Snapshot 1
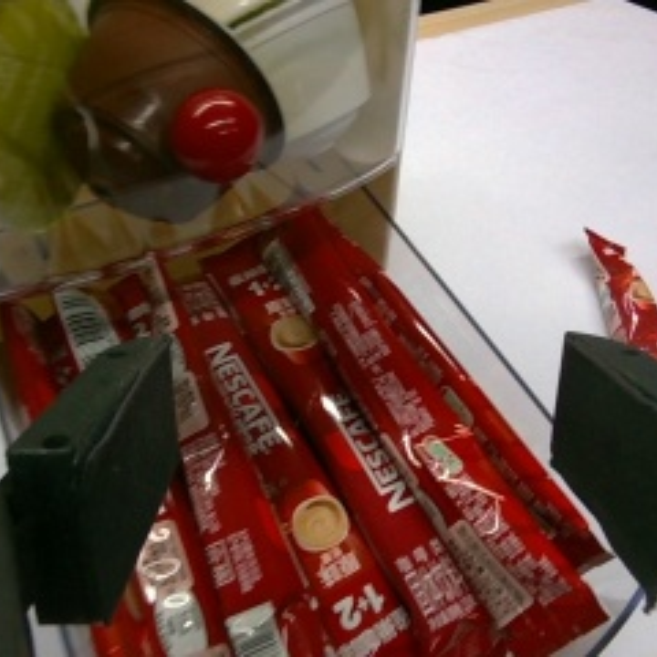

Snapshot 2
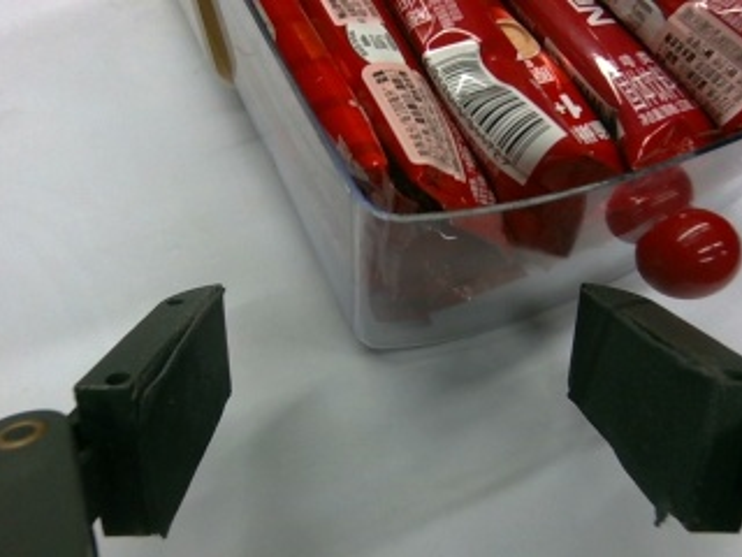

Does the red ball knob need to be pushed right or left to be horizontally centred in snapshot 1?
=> right
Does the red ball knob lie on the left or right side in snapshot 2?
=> right
